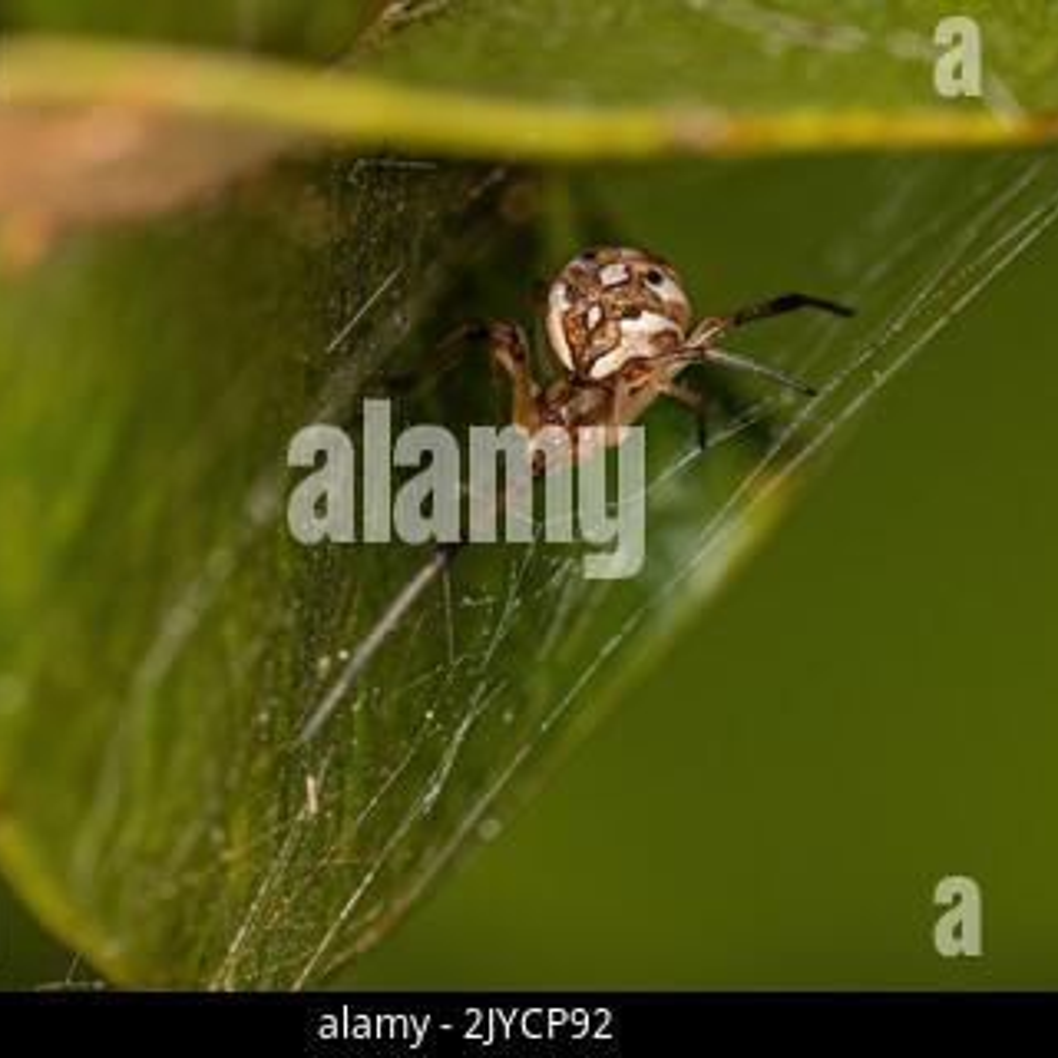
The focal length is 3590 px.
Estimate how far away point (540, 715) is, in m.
0.096
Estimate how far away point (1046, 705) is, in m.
0.102
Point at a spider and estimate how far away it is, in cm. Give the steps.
Position in the image: (596, 381)
Opposite edges: (299, 738), (682, 289)
Apparent size = sqrt((682 - 299)**2 + (738 - 289)**2) = 590 px
Physical size ~ 1.6 cm
Distance from the camera = focal length * physical size / apparent size = 3590 * 1.6 / 590 = 9.7 cm
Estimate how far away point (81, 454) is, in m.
0.073
